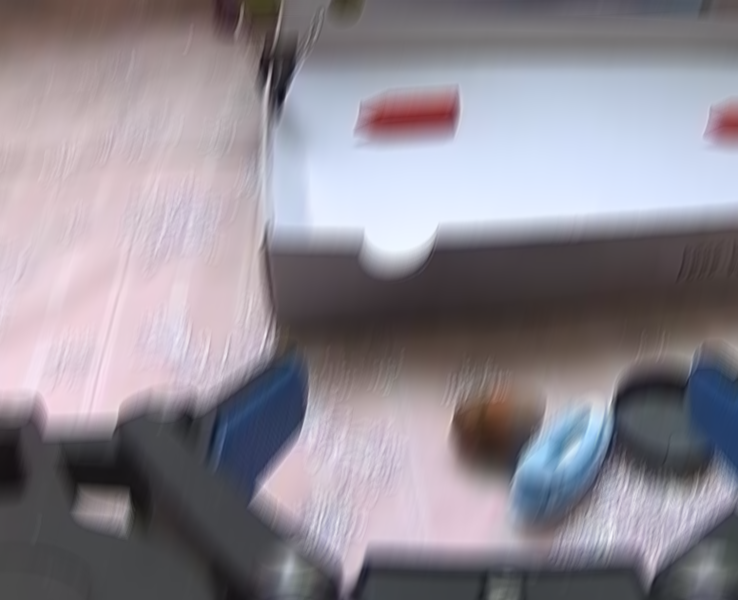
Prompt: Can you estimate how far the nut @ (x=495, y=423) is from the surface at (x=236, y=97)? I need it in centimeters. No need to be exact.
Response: 23 centimeters

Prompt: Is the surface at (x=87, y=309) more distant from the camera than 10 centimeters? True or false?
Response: True

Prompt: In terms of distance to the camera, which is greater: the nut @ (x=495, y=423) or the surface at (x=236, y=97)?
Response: The surface at (x=236, y=97)

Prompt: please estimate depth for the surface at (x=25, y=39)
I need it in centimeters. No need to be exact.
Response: 41 centimeters

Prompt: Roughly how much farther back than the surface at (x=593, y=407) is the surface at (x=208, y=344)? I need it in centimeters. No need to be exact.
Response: 3 centimeters

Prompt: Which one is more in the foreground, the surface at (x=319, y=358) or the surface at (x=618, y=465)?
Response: The surface at (x=618, y=465)

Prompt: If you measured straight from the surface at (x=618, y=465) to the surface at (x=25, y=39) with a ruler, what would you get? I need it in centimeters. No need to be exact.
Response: 43 centimeters

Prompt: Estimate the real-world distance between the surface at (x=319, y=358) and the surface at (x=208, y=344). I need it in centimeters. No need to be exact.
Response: 3 centimeters

